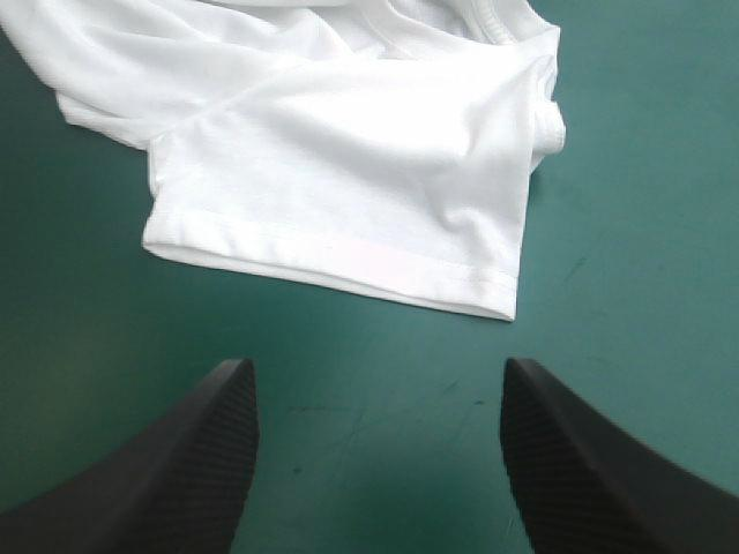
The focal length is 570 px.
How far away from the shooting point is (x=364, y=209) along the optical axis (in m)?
0.29

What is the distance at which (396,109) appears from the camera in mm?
299

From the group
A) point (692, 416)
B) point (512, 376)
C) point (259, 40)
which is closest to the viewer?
point (512, 376)

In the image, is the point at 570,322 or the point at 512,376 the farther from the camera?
the point at 570,322

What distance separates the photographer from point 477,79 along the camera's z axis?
303 mm

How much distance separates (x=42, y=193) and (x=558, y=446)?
0.31m

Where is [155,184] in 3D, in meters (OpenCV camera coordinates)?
(-0.113, -0.035, 0.303)

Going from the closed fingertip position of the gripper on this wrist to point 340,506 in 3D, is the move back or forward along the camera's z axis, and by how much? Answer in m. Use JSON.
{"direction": "forward", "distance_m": 0.119}

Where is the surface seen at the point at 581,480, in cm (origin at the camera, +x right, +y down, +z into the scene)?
(3.0, 3.3, 8.1)

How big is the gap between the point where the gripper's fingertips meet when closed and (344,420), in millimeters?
140

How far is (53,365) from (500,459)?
0.21 metres

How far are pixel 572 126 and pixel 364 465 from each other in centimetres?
20.3

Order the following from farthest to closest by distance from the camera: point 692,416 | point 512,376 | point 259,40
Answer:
point 259,40 > point 692,416 > point 512,376

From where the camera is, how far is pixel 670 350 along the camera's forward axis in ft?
0.84

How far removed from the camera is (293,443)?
252 mm

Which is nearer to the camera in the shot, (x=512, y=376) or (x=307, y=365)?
(x=512, y=376)

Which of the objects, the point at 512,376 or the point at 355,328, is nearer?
the point at 512,376

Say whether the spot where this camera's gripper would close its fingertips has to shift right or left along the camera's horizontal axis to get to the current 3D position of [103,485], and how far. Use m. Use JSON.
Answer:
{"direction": "left", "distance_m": 0.036}

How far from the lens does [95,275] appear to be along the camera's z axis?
0.951ft

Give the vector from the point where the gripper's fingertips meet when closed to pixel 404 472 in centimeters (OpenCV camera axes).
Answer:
(1.4, 6.3, 12.2)

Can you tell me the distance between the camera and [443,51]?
1.042 feet

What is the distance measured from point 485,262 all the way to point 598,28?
16.5 cm

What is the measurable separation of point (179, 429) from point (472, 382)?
0.19m

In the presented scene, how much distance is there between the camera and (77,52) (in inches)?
13.23

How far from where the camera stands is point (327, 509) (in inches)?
9.48

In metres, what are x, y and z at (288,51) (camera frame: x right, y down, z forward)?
(-0.045, -0.112, 0.324)

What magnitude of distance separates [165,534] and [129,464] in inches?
0.45
